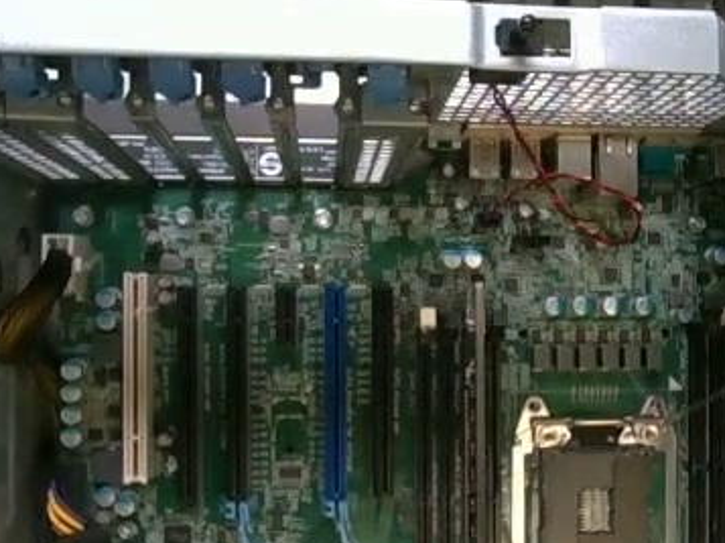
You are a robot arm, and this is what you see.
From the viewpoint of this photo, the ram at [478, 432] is 344 mm away.
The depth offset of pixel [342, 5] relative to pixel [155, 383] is -140 mm.
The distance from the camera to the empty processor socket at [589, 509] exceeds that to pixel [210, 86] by 106 mm.
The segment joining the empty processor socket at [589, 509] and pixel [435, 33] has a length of 235 mm.
